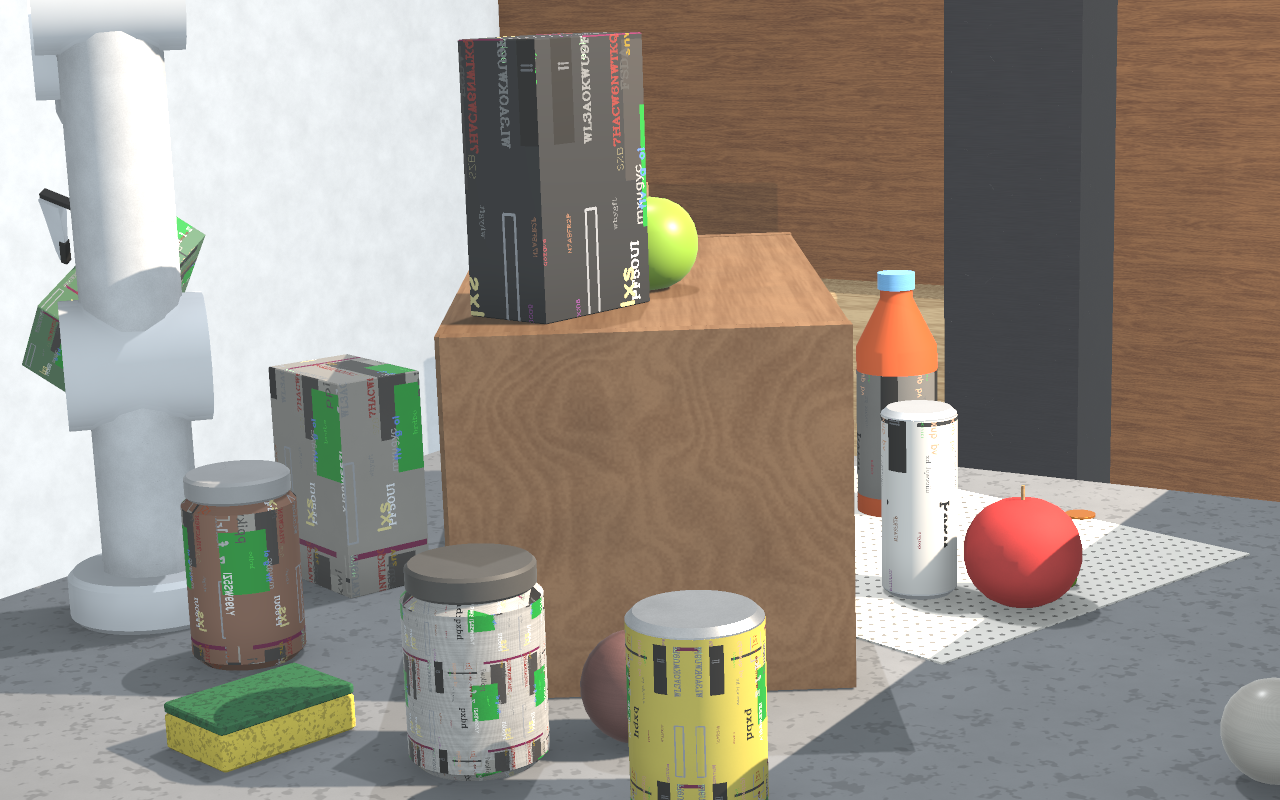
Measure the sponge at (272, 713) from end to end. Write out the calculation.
True size ≈ 11.0 cm
Edge pixels: (168, 745), (352, 689)
Size in pixels = √((352 − 168)² + (745 − 689)²) = 192 px
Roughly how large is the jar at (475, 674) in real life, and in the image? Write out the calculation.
True size ≈ 13.3 cm
Edge pixels: (468, 544), (482, 780)
Size in pixels = √((482 − 468)² + (780 − 544)²) = 236 px
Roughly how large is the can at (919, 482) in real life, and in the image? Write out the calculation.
True size ≈ 13.9 cm
Edge pixels: (919, 400), (919, 599)
Size in pixels = 599 − 400 = 199 px
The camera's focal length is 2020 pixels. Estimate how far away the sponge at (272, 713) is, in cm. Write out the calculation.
Depth = focal length × true size / size in pixels = 2020 × 11.0 / 192 = 115.7 cm
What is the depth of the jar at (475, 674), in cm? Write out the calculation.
Depth = focal length × true size / size in pixels = 2020 × 13.3 / 236 = 113.8 cm
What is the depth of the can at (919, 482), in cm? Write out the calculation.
Depth = focal length × true size / size in pixels = 2020 × 13.9 / 199 = 141.1 cm
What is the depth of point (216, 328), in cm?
430.4
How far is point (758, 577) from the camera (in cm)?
123.4
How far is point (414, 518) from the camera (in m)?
1.49
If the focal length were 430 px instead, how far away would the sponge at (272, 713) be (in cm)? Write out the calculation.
Depth = focal length × true size / size in pixels = 430 × 11.0 / 192 = 24.6 cm
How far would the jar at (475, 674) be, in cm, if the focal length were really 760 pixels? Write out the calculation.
Depth = focal length × true size / size in pixels = 760 × 13.3 / 236 = 42.8 cm
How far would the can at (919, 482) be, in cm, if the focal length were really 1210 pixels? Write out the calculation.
Depth = focal length × true size / size in pixels = 1210 × 13.9 / 199 = 84.5 cm
